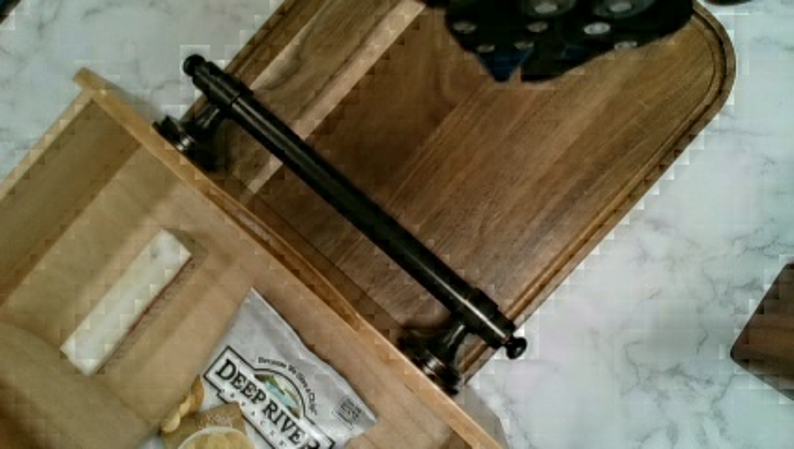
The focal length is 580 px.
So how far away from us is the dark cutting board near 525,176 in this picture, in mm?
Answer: about 437 millimetres
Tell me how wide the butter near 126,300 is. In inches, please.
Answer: about 1 inch
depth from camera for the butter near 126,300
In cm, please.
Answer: about 42 centimetres
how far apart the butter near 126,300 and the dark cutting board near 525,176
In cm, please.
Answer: about 31 centimetres
